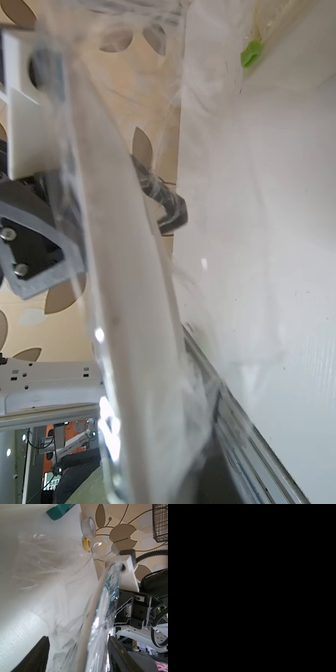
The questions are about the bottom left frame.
To line up on the plastic wrap @ (46, 562), the camera view shows the gripper should go up.
The off-center distance of the plastic wrap @ (46, 562) from the gripper centerline is 9.9 cm to the left.
The forward distance from the fingertips along the gripper's axis to the plastic wrap @ (46, 562) is 22.9 cm.
